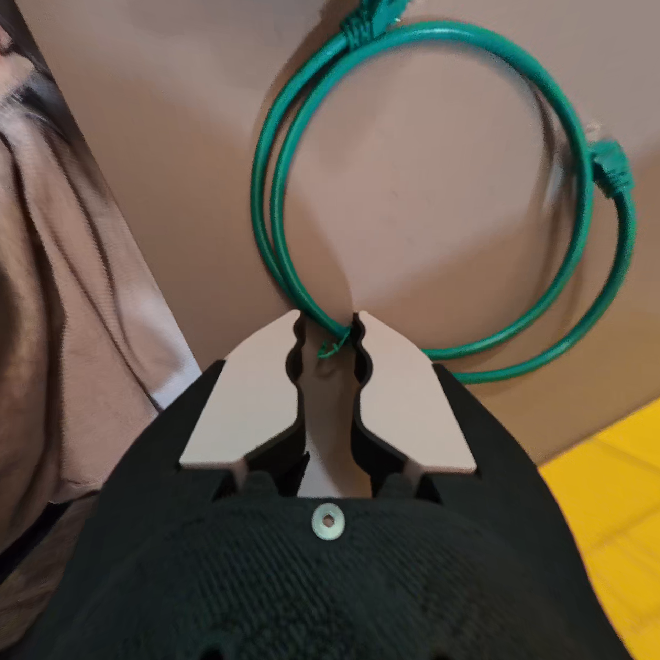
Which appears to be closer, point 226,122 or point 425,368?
point 425,368

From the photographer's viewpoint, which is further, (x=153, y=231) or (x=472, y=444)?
(x=153, y=231)

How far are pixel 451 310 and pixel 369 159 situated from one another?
9.3 cm

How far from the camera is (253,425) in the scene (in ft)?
0.238

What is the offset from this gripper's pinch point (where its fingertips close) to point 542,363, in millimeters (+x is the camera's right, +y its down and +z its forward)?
(123, 26, 13)

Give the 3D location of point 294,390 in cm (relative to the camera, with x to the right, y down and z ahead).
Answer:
(-1.1, 1.8, 8.3)

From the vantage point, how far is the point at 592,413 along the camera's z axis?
0.587 feet

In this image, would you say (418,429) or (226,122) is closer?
(418,429)

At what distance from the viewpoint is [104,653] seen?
0.037 meters

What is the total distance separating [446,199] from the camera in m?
0.150

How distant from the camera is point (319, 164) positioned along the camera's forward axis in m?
0.141

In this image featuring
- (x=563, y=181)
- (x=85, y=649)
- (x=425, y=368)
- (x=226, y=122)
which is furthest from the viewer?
(x=563, y=181)

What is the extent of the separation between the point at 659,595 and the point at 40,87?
0.427 meters

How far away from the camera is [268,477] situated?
2.37 inches

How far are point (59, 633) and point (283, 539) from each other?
34 millimetres

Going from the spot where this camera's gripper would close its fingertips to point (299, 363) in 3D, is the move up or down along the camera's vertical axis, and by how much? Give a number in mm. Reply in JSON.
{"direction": "down", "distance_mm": 20}

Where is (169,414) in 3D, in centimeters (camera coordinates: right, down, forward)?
(-4.3, 2.3, 7.5)

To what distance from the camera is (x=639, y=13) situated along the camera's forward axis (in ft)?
0.475

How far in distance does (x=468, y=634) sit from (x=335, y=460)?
13.3 cm

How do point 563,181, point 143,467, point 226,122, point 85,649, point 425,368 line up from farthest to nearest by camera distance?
point 563,181 > point 226,122 > point 425,368 > point 143,467 > point 85,649

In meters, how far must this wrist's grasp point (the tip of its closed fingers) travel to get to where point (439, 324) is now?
0.065

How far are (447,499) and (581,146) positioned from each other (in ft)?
0.615

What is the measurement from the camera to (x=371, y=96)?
0.453 feet

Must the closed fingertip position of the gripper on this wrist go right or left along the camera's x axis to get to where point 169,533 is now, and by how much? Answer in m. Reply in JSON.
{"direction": "left", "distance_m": 0.028}

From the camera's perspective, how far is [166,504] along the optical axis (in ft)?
0.183

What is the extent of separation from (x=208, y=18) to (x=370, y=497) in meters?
0.262

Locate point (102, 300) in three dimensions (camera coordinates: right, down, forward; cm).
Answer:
(-16.8, -2.2, 20.4)
